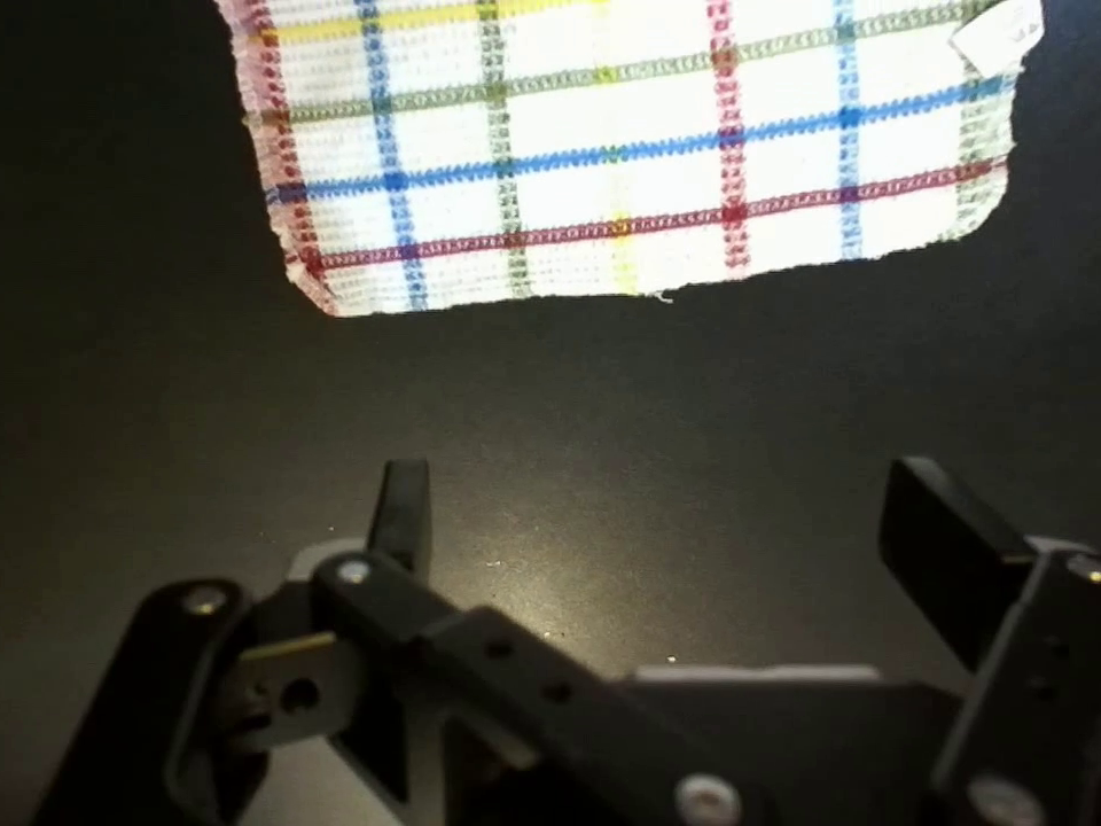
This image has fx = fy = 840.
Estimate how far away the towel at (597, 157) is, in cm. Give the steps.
Actual size ≈ 28.5 cm
Edges: (257, 157), (1006, 157)
Apparent size = 1006 − 257 = 749 px
Distance = focal length × actual size / apparent size = 840 × 28.5 / 749 = 32.0 cm
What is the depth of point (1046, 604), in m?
0.10
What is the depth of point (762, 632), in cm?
43.0
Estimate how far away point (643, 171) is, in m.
0.32
